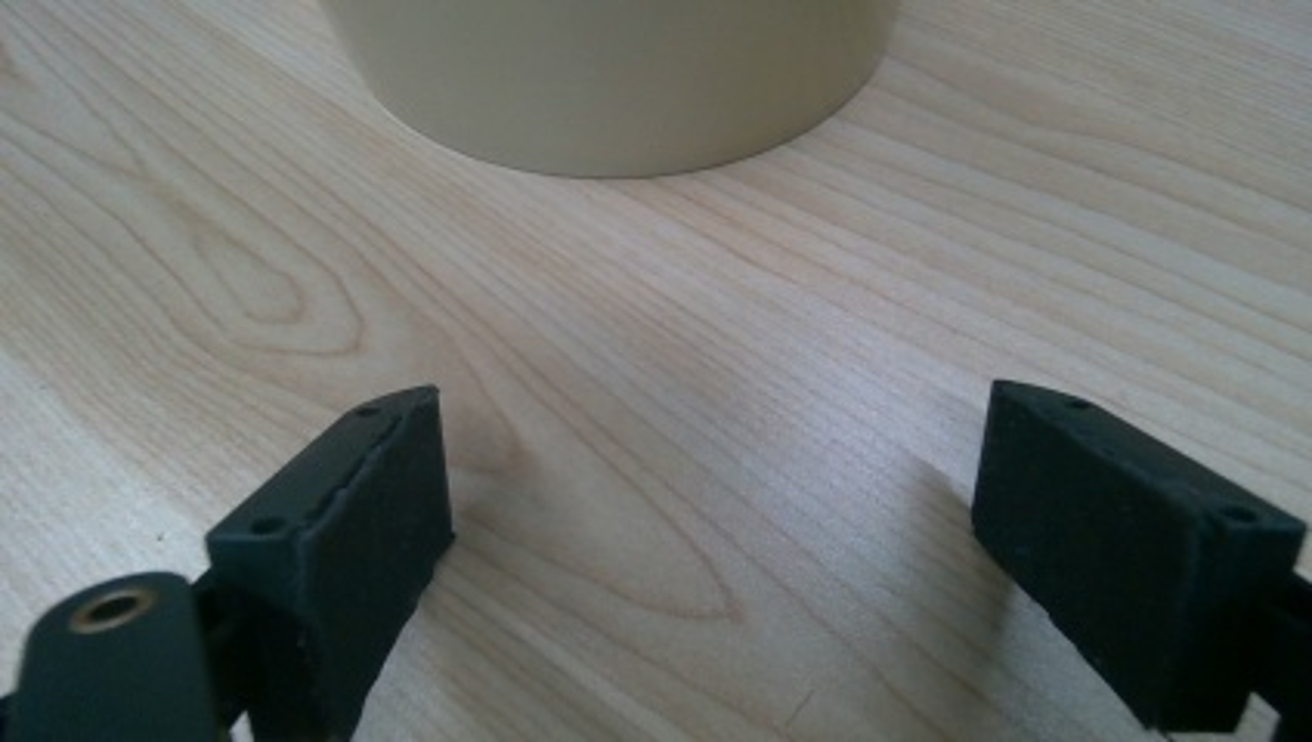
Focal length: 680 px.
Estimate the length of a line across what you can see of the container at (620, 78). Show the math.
Actual span ≈ 10.5 cm
Edge pixels: (369, 89), (861, 89)
Span in the image = 861 - 369 = 492 px
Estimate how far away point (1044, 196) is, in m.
0.133
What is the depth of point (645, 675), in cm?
9.1
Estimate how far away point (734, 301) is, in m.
0.121
